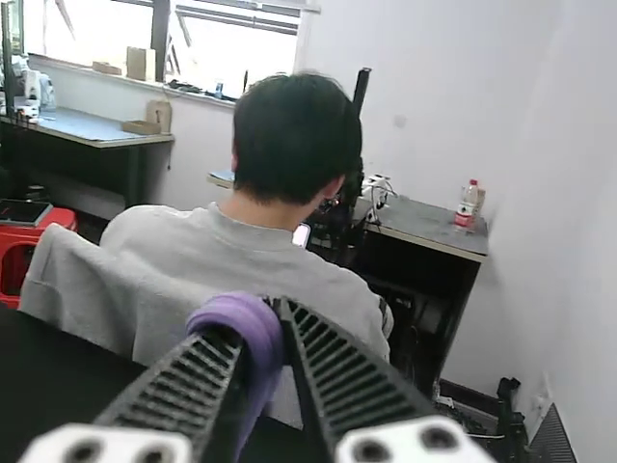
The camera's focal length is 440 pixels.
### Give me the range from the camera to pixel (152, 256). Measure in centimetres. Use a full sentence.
The estimated depth of pixel (152, 256) from the camera is 63.8 cm.

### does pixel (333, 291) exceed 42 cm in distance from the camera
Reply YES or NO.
YES

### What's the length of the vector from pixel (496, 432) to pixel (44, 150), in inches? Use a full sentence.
The straight-line distance between pixel (496, 432) and pixel (44, 150) is 99.8 in.

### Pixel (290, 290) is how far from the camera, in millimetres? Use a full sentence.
From the lens, pixel (290, 290) is about 624 mm away.

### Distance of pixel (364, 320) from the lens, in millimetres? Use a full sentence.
In this image, the depth of pixel (364, 320) is roughly 669 mm.

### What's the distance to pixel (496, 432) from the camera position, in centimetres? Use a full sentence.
Relative to the camera, pixel (496, 432) sits at a depth of 161.0 cm.

